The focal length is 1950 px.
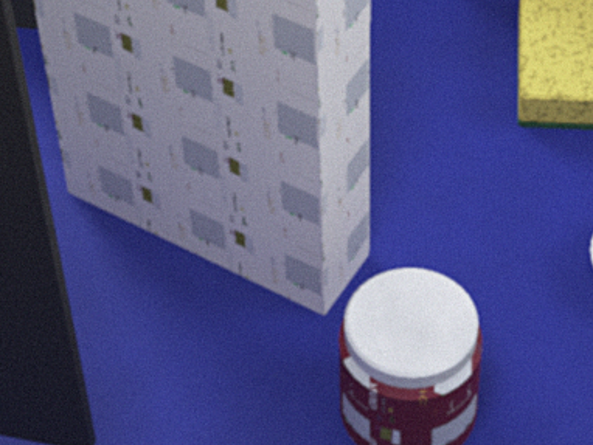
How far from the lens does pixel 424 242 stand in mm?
1275

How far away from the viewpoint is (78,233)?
1.287 m

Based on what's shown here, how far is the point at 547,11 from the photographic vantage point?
135.6 cm

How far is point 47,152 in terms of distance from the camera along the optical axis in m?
1.331

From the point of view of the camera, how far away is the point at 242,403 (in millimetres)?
1201

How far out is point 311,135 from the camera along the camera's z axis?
3.631 feet

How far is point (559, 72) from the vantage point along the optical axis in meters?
1.321
